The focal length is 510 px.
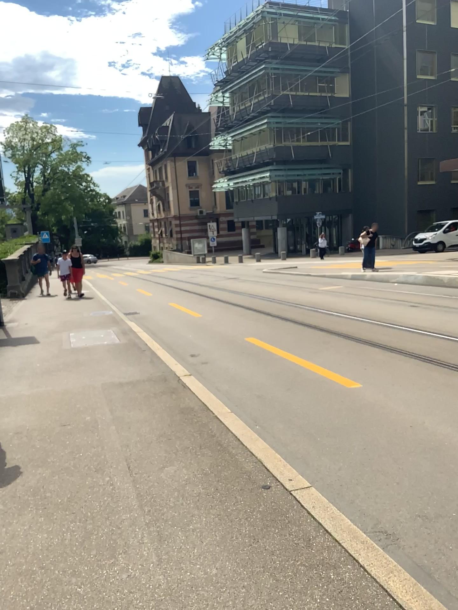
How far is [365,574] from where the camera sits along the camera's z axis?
2.19 meters

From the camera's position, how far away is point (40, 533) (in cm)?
261

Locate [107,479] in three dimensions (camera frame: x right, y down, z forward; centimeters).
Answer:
(-75, 113, 318)

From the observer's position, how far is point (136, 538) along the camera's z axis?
8.27 ft

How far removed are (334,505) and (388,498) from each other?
1.08 feet

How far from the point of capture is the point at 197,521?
8.68ft

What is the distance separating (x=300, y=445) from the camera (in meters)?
3.66

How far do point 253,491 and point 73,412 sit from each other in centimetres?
215

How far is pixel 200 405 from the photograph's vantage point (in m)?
4.48

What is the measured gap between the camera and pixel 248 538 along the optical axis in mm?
2475

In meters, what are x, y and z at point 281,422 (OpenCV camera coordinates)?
(0.43, 1.00, 4.14)

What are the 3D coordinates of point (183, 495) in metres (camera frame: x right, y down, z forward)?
(-0.25, 1.13, 2.93)

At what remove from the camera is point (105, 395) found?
491 centimetres

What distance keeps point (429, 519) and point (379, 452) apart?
81cm

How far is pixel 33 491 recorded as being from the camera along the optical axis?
121 inches
